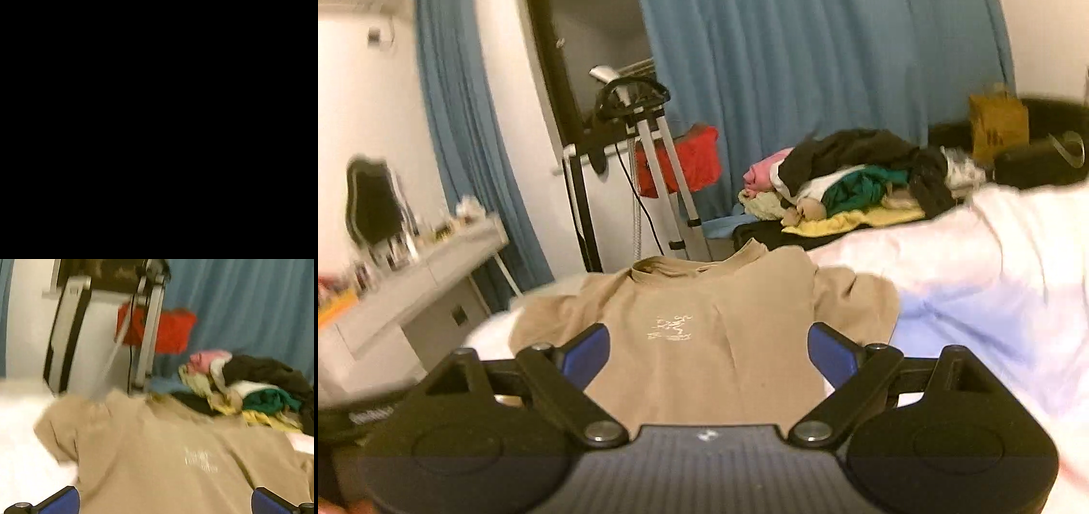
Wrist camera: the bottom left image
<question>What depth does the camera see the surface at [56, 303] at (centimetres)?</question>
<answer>151.3 centimetres.</answer>
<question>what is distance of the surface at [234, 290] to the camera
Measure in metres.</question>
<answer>1.439 metres.</answer>
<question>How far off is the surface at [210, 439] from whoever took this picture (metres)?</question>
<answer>0.471 metres.</answer>
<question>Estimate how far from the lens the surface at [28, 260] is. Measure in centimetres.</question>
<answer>142.0 centimetres.</answer>
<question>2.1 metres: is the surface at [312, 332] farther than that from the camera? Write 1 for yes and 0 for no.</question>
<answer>0</answer>
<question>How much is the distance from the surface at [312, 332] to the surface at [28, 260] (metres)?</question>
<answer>1.798 metres.</answer>
